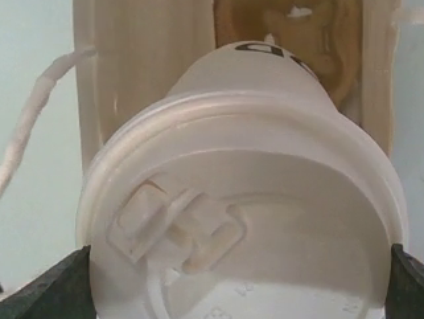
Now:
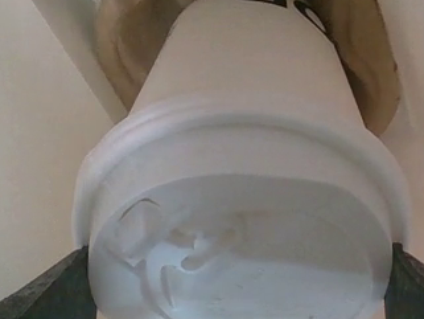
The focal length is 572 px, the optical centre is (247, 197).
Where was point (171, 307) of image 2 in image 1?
moved
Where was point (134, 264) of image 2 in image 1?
moved
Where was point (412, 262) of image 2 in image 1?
on the gripper
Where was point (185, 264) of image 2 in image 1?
moved
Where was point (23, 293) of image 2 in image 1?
on the gripper
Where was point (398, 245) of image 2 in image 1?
on the gripper
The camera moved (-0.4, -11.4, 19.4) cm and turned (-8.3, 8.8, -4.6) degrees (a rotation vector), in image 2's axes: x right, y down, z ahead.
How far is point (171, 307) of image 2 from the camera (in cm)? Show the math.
In image 1: it moved, so can't triangulate
Depth by eye ≈ 14.8 cm
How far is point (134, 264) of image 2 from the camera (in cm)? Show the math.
In image 1: it moved, so can't triangulate
Depth by eye ≈ 14.1 cm
